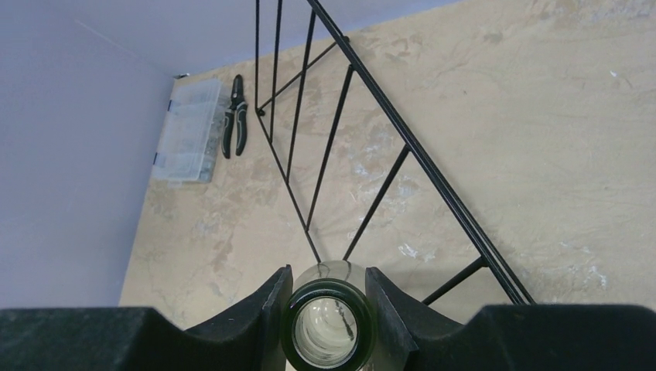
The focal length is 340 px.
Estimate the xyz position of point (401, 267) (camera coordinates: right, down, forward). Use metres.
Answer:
(0.083, 0.094, 0.409)

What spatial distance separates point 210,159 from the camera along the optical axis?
24.86 inches

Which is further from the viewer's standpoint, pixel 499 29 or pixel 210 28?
pixel 210 28

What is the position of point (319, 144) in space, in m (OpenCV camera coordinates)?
(-0.022, -0.070, 0.522)

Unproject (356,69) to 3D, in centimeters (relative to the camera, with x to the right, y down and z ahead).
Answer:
(1.7, -9.0, 25.1)

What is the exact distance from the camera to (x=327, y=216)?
0.483m

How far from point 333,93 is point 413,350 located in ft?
1.655

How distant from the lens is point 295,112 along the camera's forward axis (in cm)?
55.7

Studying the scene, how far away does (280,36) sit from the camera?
0.597 meters

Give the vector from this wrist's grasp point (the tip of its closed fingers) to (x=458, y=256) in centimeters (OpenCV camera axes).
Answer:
(14.3, 4.0, 23.2)

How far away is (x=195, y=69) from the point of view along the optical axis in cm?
76.5

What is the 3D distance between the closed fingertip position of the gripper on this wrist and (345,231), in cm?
31.7

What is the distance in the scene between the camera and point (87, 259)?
2.232 feet

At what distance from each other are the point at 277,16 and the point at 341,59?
128 millimetres

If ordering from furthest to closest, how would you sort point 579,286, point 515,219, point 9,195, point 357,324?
point 9,195 > point 515,219 > point 579,286 > point 357,324

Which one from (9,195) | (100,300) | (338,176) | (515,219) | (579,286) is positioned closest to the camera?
(579,286)

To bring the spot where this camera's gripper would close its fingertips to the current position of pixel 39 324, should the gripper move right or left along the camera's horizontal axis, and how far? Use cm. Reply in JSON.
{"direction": "left", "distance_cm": 2.6}

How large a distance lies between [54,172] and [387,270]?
2.146ft

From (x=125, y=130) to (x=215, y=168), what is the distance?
27.1 cm

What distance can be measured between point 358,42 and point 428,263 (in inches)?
14.01

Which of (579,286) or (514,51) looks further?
(514,51)

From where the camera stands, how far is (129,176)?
2.448 feet

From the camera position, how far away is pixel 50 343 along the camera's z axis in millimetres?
31

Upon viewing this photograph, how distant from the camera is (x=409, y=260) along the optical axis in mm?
406

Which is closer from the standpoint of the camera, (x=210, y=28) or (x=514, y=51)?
(x=514, y=51)

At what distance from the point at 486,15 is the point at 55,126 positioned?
766mm

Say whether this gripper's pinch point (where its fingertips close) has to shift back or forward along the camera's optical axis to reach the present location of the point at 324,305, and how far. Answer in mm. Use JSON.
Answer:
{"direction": "back", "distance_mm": 40}
